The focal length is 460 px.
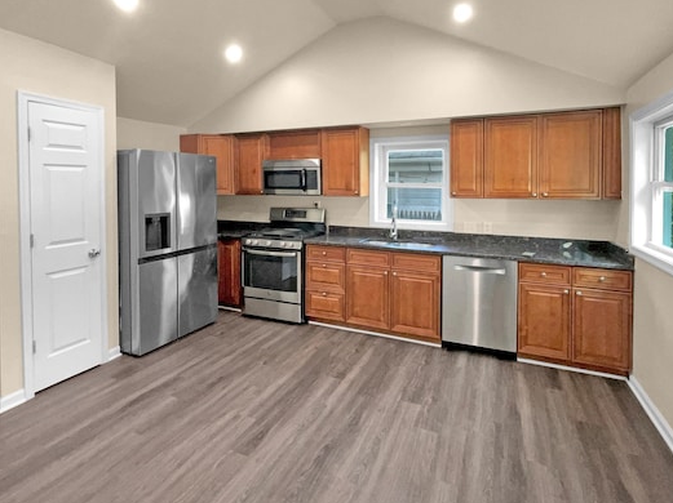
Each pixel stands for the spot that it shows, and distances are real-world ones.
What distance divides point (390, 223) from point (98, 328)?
3.14m

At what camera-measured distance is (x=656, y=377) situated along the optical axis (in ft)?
9.99

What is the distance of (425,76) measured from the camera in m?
4.44

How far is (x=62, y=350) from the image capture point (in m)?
3.44

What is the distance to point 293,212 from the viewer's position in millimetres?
5653

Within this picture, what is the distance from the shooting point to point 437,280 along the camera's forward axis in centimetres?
432

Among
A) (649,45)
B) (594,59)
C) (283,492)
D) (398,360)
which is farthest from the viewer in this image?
(398,360)

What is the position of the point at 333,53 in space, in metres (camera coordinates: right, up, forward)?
(-0.03, 2.07, 4.86)

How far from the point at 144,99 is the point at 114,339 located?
245 cm

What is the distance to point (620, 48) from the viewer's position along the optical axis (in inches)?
122

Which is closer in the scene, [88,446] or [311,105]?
[88,446]

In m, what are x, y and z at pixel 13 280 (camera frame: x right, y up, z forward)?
(-2.22, -0.20, 3.06)

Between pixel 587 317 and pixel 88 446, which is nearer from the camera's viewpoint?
pixel 88 446

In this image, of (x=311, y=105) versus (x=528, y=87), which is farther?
(x=311, y=105)

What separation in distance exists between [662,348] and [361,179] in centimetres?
304

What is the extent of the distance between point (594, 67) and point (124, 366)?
4411 millimetres

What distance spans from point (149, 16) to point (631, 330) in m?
4.39

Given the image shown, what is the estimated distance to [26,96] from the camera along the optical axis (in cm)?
308

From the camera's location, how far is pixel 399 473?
241 cm

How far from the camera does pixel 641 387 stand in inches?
131

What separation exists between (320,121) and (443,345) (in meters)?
2.63

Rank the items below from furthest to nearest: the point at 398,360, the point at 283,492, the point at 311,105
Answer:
1. the point at 311,105
2. the point at 398,360
3. the point at 283,492

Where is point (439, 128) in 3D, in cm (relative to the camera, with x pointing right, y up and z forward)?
(107, 128, 487)
